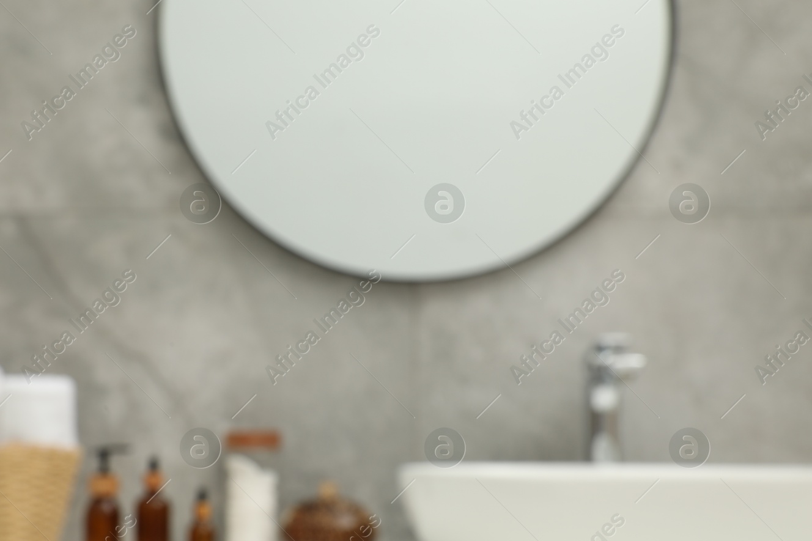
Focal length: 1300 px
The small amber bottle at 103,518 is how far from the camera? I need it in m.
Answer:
Close to 1.464 metres.
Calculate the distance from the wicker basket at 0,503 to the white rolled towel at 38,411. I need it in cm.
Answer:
About 11.2 centimetres, straight-line.
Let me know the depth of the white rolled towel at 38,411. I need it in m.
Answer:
Estimated at 1.499 metres.
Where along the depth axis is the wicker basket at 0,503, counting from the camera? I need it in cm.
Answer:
I'd estimate 146.5 centimetres.
